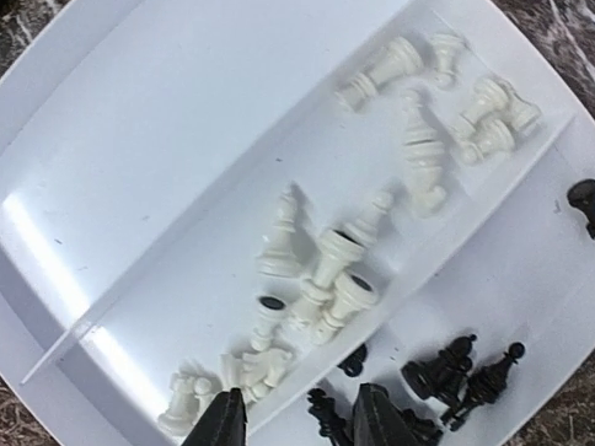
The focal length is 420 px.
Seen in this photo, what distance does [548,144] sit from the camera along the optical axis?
147mm

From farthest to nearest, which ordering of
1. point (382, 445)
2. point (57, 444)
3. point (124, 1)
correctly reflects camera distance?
point (57, 444) → point (124, 1) → point (382, 445)

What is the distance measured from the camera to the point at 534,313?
0.588 ft

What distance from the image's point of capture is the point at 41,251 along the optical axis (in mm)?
183

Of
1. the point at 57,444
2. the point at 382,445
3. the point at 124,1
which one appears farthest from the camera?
the point at 57,444

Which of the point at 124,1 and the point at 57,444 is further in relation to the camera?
the point at 57,444

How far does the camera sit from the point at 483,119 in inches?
6.67

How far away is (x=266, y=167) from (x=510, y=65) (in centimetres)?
11.7

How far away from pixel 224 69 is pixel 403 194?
9.7 centimetres

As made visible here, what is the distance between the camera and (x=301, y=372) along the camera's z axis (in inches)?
6.82

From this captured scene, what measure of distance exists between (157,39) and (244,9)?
43 millimetres

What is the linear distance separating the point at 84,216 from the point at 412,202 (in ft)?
0.493

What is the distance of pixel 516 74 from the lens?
0.524ft

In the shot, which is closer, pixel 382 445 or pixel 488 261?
pixel 382 445

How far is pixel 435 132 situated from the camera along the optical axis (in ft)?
0.569

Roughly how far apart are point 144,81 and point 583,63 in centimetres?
22.4

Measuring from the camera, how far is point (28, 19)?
0.181 meters

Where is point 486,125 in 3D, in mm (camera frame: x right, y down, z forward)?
(83, -42, 169)

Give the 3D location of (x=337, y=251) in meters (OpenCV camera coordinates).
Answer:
(0.016, 0.011, 0.170)

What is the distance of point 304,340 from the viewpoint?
180 millimetres

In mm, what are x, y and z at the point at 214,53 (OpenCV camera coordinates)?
(-38, -76, 177)

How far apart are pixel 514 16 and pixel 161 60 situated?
0.580 feet

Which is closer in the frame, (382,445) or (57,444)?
(382,445)
